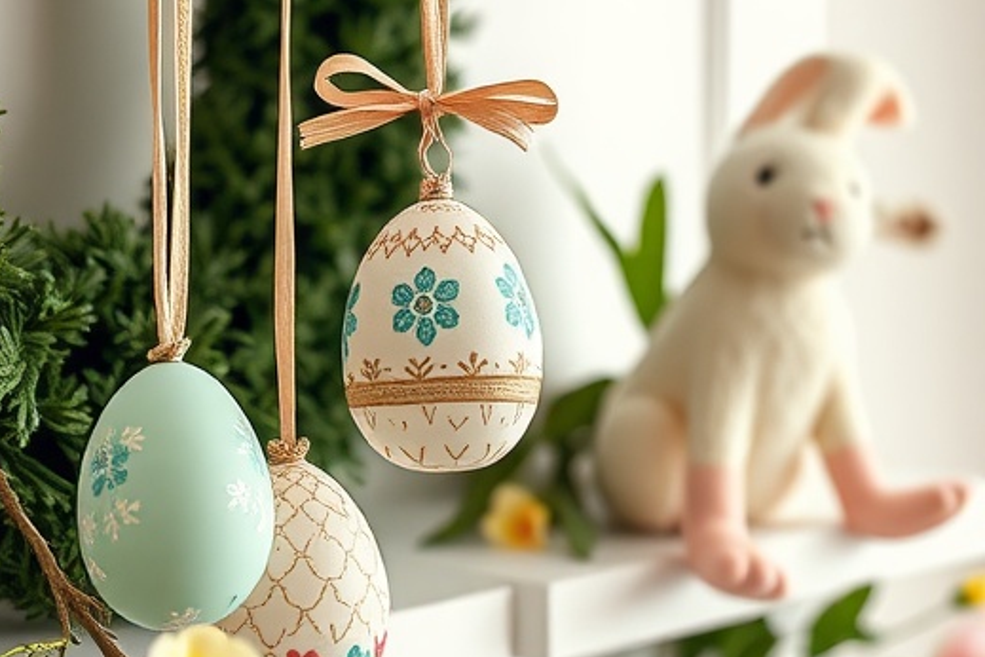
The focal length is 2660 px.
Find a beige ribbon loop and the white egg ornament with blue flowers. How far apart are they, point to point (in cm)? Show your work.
Beige ribbon loop: pixel (403, 101), depth ≈ 60.3 cm
White egg ornament with blue flowers: pixel (441, 340), depth ≈ 59.1 cm
Difference across the image ≈ 5.5 cm
Depth difference = 60.3 - 59.1 = 1.2 cm
Straight-line distance = √(difference across the image² + depth difference²) = √(5.5² + 1.2²) = 5.6 cm
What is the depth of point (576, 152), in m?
0.93
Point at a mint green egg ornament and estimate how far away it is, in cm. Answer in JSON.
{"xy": [175, 500], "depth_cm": 56.1}
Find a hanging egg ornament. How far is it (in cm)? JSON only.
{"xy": [315, 599], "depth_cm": 59.2}
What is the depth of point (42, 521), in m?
0.69
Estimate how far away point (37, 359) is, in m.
0.66
